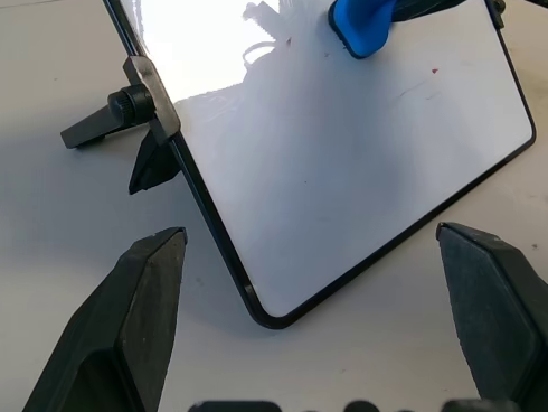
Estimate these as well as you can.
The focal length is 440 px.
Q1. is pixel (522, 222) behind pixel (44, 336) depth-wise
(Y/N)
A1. Y

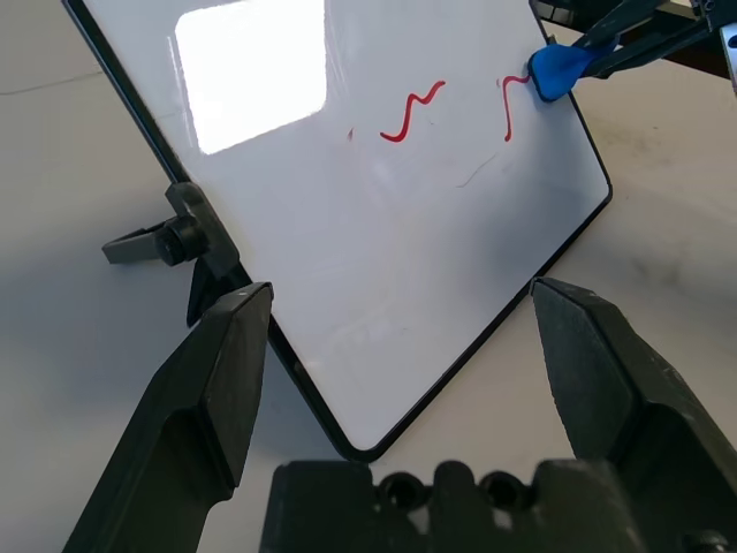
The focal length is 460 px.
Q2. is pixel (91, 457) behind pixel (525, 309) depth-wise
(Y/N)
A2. N

